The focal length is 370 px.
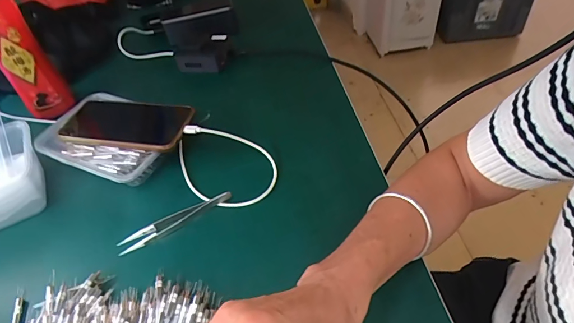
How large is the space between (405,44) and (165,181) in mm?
1861

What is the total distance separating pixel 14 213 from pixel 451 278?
53.6 centimetres

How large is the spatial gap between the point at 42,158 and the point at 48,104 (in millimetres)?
119

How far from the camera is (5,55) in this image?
0.486 m

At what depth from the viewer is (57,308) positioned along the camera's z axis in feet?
1.085

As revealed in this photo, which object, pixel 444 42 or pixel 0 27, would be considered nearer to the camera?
pixel 0 27

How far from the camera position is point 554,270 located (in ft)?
0.907

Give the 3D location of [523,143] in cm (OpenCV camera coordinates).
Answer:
(18.4, -1.4, 28.7)

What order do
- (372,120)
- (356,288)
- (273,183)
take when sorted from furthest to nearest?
1. (372,120)
2. (273,183)
3. (356,288)

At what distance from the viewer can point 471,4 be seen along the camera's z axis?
1958 mm

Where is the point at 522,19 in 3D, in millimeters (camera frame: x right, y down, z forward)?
(1257, -760, 1969)

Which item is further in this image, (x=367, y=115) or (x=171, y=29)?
(x=367, y=115)

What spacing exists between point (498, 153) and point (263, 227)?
9.26 inches

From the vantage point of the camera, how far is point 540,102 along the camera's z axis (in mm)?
273

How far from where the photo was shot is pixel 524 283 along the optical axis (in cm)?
39.4

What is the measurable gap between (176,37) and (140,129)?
0.224 meters

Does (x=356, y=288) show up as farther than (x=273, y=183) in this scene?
No

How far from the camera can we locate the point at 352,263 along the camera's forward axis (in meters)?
0.261

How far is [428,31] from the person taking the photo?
195.9 cm

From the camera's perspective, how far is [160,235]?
388mm

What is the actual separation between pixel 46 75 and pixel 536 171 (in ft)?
1.981

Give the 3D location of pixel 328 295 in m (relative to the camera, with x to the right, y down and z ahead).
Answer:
(0.026, 0.085, 0.233)

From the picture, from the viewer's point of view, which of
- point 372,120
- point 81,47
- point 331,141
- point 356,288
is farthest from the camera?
point 372,120
